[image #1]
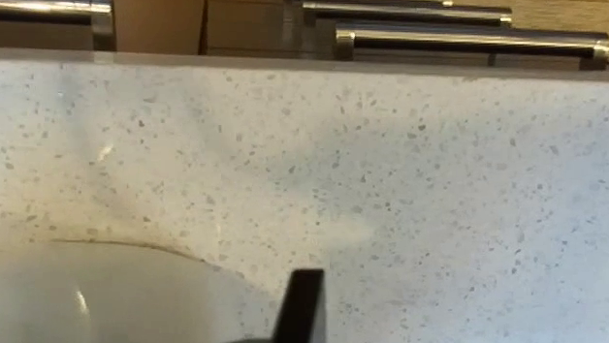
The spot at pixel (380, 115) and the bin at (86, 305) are 15.9cm apart.
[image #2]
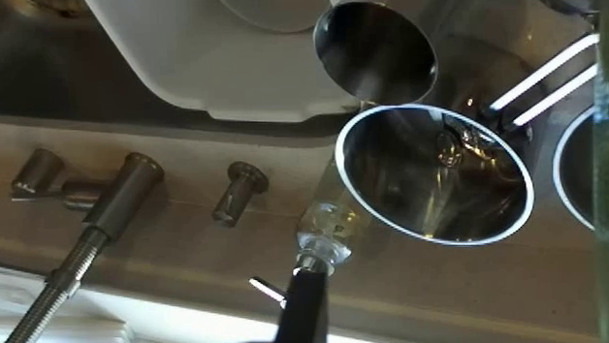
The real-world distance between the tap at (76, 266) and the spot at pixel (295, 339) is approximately 79.3cm.
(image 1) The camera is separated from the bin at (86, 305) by 29.0cm.
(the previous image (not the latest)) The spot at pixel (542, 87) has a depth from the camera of 35.4cm.
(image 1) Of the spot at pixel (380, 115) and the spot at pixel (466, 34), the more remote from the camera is the spot at pixel (466, 34).
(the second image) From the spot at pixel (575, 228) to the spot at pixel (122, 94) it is 62.5cm.
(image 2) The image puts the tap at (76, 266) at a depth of 87.0cm.
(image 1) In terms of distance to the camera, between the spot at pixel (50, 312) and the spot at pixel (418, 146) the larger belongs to the spot at pixel (418, 146).
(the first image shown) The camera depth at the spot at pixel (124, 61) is 33.3cm.
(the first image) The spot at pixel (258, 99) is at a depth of 34.1cm.
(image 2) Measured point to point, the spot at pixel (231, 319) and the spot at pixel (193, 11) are 38.4cm apart.
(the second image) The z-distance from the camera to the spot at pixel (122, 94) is 101.1cm.
